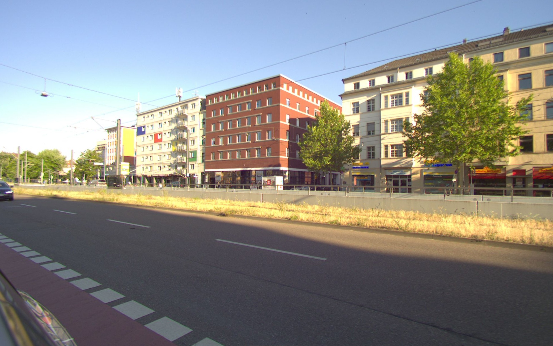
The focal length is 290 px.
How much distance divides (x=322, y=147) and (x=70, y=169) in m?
59.4

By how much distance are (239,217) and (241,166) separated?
47.1 m

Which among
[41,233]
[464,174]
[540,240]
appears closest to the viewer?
[540,240]

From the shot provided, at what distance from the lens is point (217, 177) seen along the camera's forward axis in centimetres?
6154

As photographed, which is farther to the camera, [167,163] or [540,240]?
[167,163]

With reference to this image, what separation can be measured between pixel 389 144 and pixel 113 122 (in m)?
33.5

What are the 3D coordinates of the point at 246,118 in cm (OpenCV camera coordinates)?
(-516, -1041, 5704)

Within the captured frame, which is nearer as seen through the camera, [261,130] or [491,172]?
[491,172]

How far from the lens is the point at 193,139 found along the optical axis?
219 feet

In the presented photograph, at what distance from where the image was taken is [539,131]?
30683mm

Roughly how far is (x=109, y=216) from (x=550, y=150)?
40.8 m

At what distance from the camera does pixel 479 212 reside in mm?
10175

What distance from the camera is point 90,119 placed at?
2529cm

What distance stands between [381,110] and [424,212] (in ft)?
106

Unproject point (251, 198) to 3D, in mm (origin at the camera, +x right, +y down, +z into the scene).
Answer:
(-1226, 1520, 16751)

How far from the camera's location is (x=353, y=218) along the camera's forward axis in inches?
404

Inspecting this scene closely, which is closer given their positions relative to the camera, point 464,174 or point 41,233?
point 41,233

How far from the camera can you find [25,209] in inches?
583

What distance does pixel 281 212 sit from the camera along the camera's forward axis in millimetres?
12246

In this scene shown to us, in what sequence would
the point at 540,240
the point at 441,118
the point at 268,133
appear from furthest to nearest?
the point at 268,133 > the point at 441,118 > the point at 540,240

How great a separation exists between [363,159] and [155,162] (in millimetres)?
56526

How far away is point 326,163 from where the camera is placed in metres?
35.8

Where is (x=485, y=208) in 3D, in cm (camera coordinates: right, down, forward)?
(749, 125, 1010)
